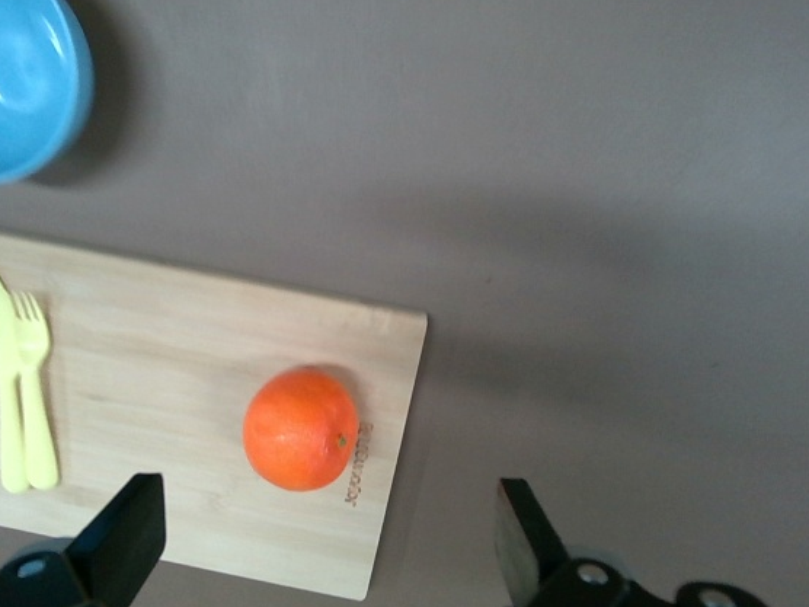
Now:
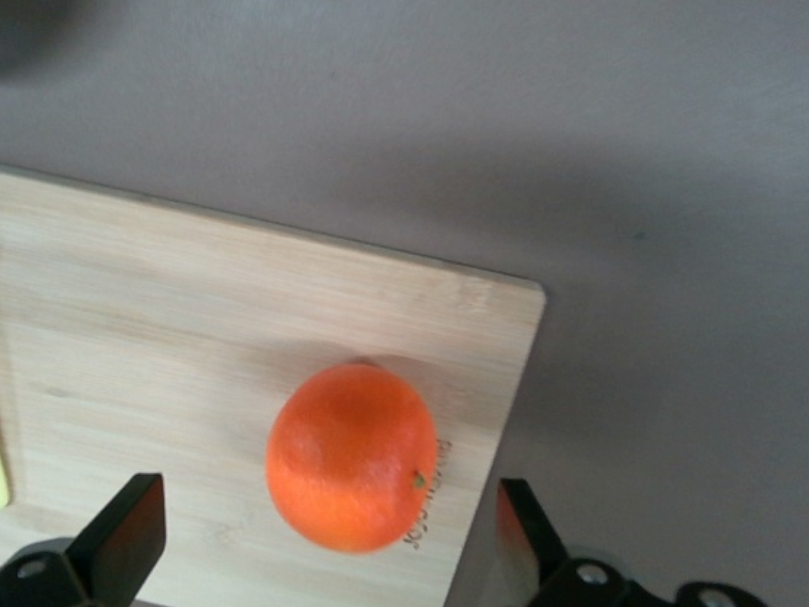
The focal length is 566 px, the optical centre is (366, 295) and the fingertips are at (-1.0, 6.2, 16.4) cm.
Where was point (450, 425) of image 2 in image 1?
[371, 412]
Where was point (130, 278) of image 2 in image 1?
[151, 316]
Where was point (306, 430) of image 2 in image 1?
[268, 407]
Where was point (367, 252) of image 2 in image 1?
[309, 294]
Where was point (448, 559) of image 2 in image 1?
[378, 513]
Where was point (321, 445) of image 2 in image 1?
[277, 416]
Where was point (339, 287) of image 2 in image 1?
[292, 318]
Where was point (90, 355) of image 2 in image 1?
[122, 371]
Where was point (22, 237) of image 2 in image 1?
[79, 290]
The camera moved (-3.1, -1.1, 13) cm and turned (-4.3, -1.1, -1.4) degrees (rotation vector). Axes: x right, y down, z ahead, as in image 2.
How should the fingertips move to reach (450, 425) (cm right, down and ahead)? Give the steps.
In image 1: (371, 412)
Lens distortion: small
Corrected for the turn = (371, 412) rotated by (4.3, 1.1, 1.4) degrees = (379, 369)
Shift in x = 379 - 450 = -71 px
Pixels from centre = 379 - 366 = 13 px
Depth = (focal length · move right - pixels from centre · move ahead) / shift = (566 · (-3.1) - 13 · 13) / (-71) = (-1754.6 - 169) / (-71) = -1923.6 / (-71) = 27.1 cm
Right of the camera = (x - centre x) · depth / focal length = (450 - 366) · 27.1 / 566 = 4.0 cm
Down from the camera = (y - centre y) · depth / focal length = (425 - 295) · 27.1 / 566 = 6.2 cm
From the fingertips = (right, down, depth) - fingertips = (4.0, 6.2, 27.1) - (-1.0, 6.2, 16.4) = (5.0, 0.0, 10.7) cm
Between the fingers? no
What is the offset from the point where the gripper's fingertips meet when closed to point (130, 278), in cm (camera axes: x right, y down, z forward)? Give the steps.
In image 1: (151, 316)
Lens distortion: small
Corrected for the turn = (151, 316) rotated by (4.3, 1.1, 1.4) degrees = (163, 268)
Shift in x = 163 - 130 = 33 px
Pixels from centre = 163 - 366 = -203 px
Depth = (focal length · move right - pixels from centre · move ahead) / shift = (566 · (-3.1) - (-203) · 13) / 33 = (-1754.6 - (-2639)) / 33 = 884.4 / 33 = 26.8 cm
Right of the camera = (x - centre x) · depth / focal length = (130 - 366) · 26.8 / 566 = -11.2 cm
Down from the camera = (y - centre y) · depth / focal length = (278 - 295) · 26.8 / 566 = -0.8 cm
From the fingertips = (right, down, depth) - fingertips = (-11.2, -0.8, 26.8) - (-1.0, 6.2, 16.4) = (-10.2, -7.0, 10.4) cm
Between the fingers? no
